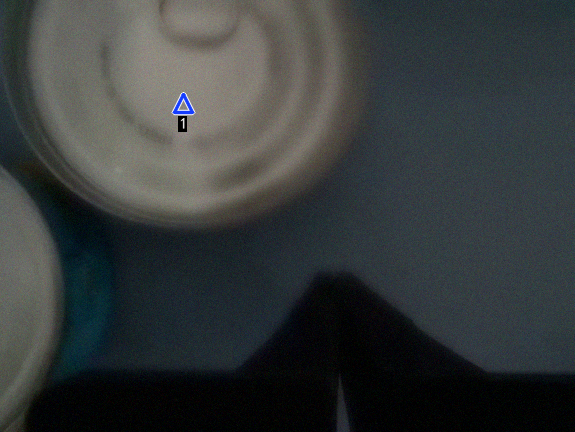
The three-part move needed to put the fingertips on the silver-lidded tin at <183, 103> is 38 millimetres to the left, 48 millimetres up and 7 millimetres forward.
